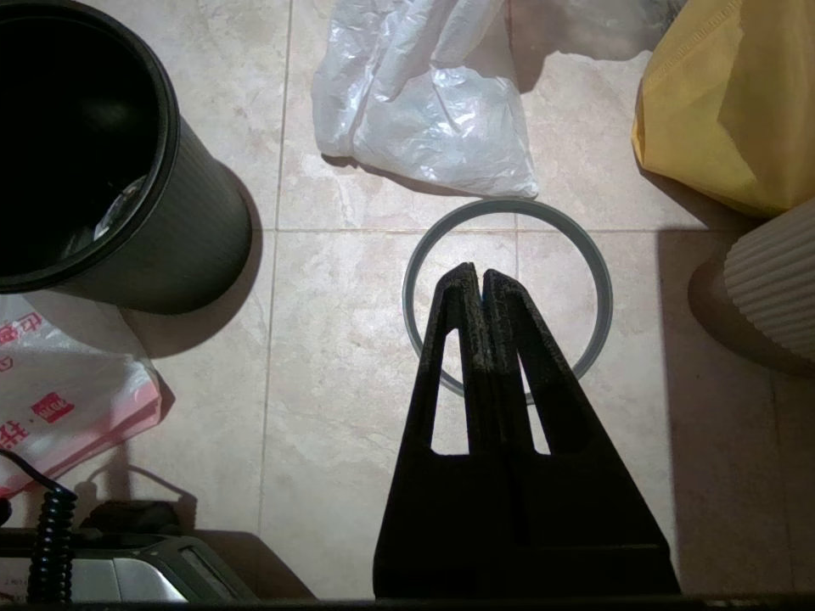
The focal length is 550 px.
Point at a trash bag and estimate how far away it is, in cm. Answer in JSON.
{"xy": [414, 92], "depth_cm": 60.4}
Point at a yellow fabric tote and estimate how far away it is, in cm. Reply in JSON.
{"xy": [780, 104], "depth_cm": 49.8}
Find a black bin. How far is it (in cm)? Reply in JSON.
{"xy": [64, 192], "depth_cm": 58.4}
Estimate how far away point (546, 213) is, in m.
0.684
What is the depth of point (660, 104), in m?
0.632
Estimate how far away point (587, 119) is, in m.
0.704
